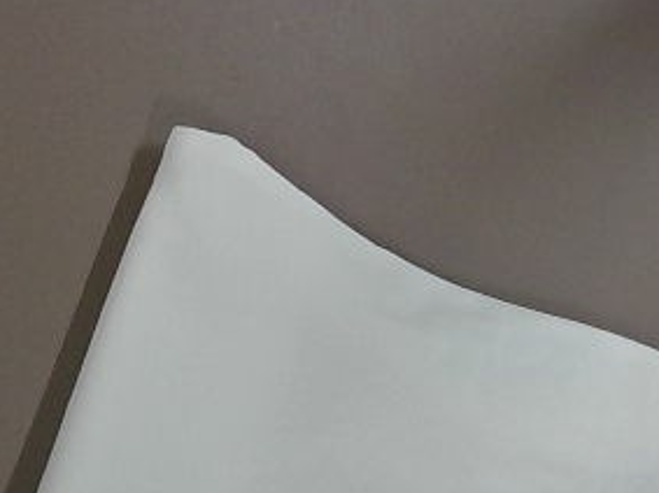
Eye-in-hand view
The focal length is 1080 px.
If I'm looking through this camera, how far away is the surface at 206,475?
Around 0.316m.

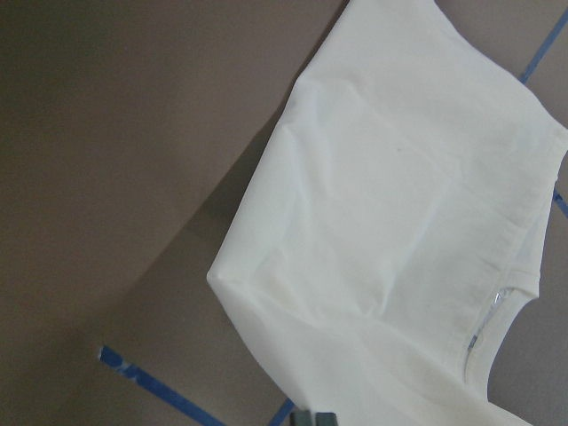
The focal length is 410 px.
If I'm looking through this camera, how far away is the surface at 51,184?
Around 0.278m.

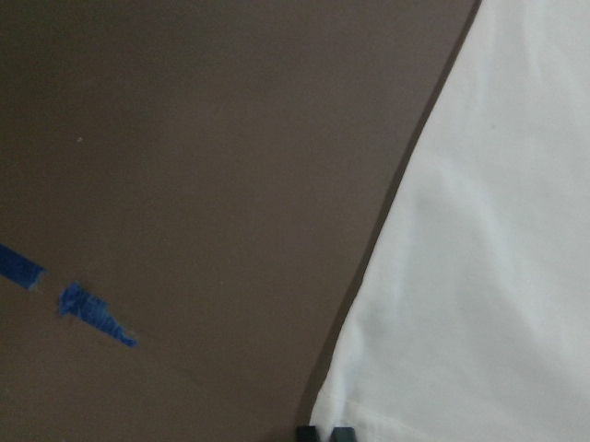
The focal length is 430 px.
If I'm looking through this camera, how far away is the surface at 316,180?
Around 0.177m.

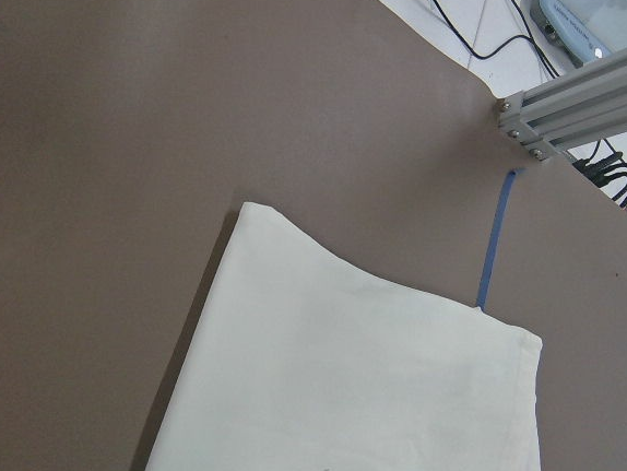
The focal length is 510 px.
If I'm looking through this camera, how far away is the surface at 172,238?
Around 0.297m.

